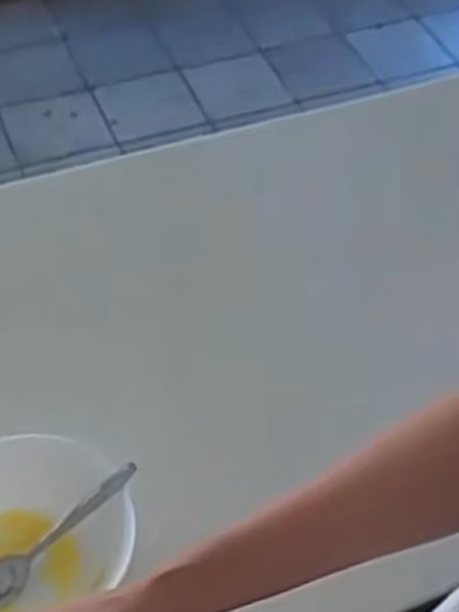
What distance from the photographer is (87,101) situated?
84.24 inches

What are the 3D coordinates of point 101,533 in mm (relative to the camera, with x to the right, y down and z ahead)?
(-83, 149, 677)

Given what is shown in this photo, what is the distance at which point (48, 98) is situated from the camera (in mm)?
2133

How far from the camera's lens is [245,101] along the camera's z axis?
7.293ft

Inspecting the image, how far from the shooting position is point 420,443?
0.50 m

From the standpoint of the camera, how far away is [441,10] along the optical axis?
2.40m

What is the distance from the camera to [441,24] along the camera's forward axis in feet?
7.81

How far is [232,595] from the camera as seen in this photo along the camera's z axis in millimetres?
539

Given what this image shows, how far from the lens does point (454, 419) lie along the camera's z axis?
0.49 meters

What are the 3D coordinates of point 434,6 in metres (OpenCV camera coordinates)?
(0.485, -0.710, 2.399)

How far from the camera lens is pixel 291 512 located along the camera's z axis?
51.6cm

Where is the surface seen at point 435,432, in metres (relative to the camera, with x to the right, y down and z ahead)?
(0.101, 0.062, 0.494)
